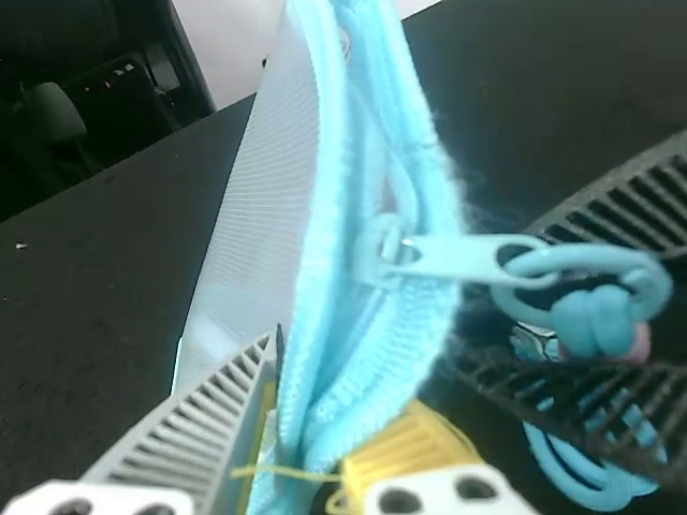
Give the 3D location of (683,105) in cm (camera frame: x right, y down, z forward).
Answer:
(22.4, -10.4, 31.9)

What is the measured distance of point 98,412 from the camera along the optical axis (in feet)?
0.978

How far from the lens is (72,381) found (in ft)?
1.059

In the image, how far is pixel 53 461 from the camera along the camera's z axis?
285 millimetres

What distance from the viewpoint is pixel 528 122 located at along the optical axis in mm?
367

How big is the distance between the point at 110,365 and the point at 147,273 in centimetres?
8.0

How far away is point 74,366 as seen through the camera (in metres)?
0.331

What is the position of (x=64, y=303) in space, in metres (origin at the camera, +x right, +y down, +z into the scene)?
(-0.218, 0.032, 0.383)

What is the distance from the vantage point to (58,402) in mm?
314

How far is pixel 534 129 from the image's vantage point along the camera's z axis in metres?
0.360

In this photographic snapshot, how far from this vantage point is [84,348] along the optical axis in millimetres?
340

